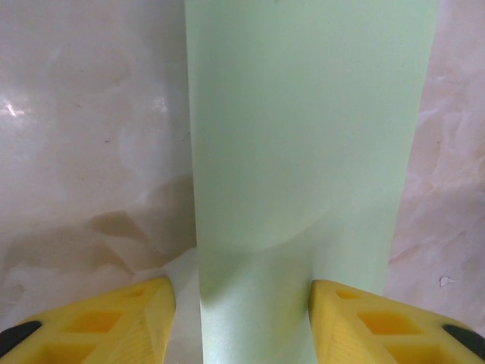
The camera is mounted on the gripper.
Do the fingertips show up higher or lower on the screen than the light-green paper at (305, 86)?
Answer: lower
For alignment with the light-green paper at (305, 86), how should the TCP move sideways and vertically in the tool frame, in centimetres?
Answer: 1.8 centimeters to the right, then 6.0 centimeters up
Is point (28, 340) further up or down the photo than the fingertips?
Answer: down
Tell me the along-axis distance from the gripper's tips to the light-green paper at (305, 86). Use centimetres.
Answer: 1.9 centimeters
